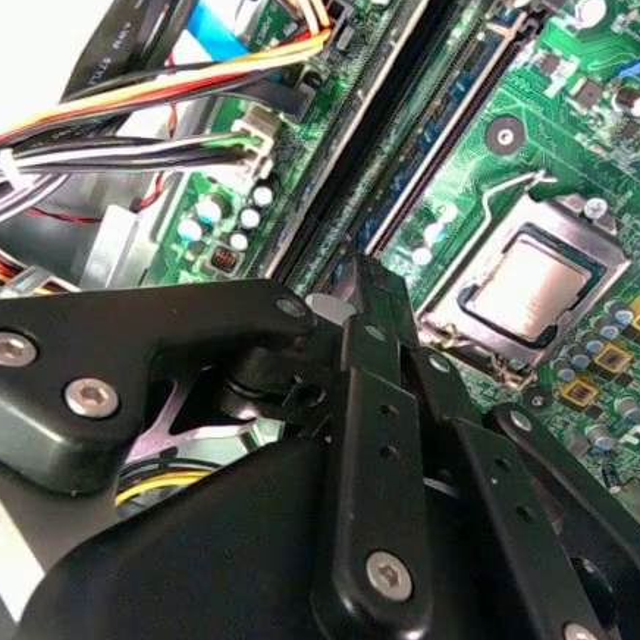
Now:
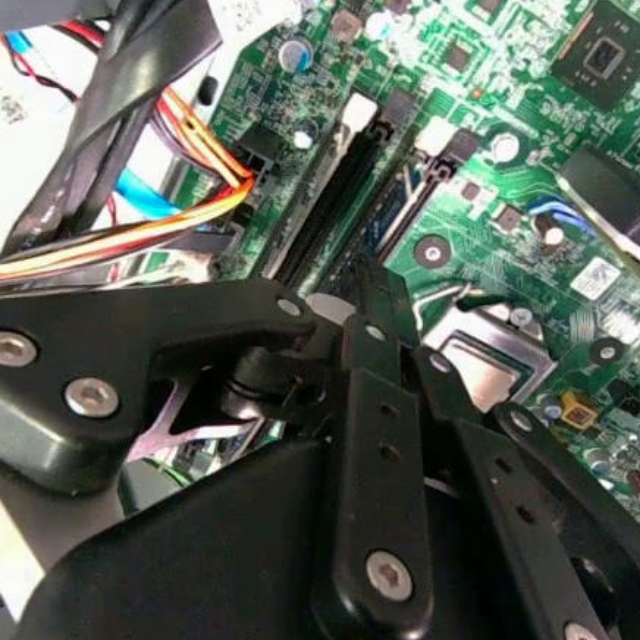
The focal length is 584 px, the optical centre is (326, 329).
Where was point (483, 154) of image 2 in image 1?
[566, 20]
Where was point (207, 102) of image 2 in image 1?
out of view
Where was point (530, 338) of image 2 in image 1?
[604, 233]
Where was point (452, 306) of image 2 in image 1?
[524, 195]
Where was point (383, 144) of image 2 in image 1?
[465, 0]
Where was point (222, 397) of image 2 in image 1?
on the gripper
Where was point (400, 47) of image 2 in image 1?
out of view
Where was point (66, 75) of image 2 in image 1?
out of view
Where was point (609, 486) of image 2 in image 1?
out of view
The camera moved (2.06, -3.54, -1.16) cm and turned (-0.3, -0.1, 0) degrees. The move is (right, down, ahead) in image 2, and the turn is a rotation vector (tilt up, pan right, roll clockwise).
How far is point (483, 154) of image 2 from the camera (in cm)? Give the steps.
Match in image 1: (566, 20)
Lens distortion: small
Corrected for the turn = (566, 20) rotated by (0.3, 0.1, 0) degrees = (568, 16)
Disparity in y = 16 - 154 = -138 px
Pixels from centre = 16 - 329 = -313 px
Depth = (focal length × move down - pixels from centre × move ahead) / disparity = (584 × (-3.54) - (-313) × (-1.16)) / (-138) = (-2067.36 - 363.08) / (-138) = -2430.44 / (-138) = 17.6 cm
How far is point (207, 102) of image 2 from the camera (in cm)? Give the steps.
Match in image 1: out of view, so can't triangulate
Estimated depth ≈ 16.6 cm
